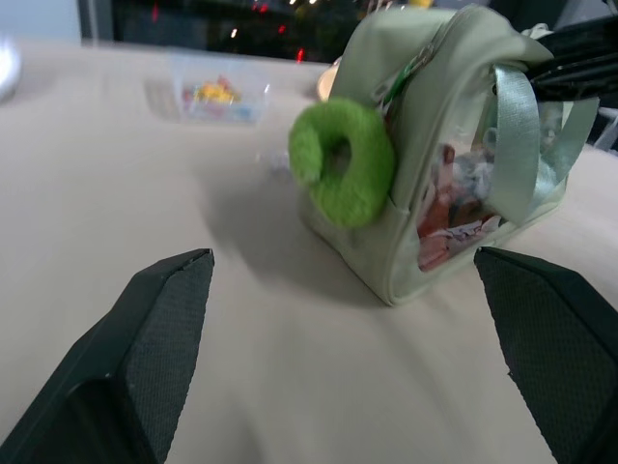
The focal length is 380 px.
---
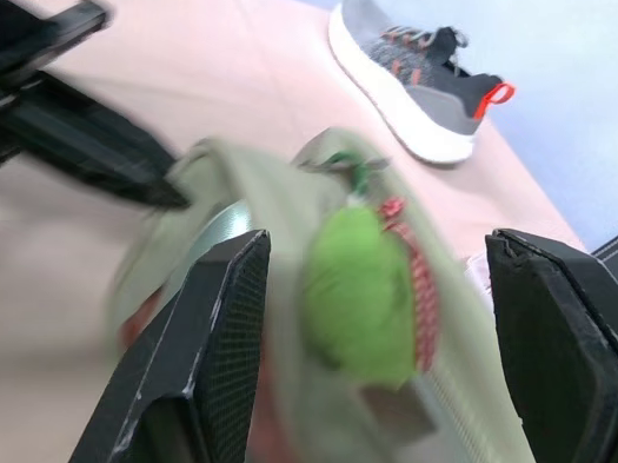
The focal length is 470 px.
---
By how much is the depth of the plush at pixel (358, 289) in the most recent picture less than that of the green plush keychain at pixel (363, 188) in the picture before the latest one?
0.061 metres

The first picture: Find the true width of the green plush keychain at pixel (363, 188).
0.053 metres

